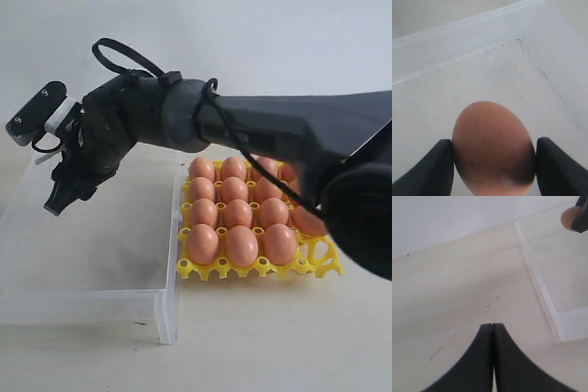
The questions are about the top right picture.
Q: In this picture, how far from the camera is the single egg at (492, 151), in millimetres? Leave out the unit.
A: 102
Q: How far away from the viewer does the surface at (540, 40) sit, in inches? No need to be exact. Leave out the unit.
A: 10
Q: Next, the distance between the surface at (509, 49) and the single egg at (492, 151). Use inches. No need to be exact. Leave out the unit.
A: 7
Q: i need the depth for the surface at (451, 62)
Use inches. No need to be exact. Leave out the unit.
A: 9
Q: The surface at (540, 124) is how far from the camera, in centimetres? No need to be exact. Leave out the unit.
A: 23
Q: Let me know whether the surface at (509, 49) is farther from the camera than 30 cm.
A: Nope.
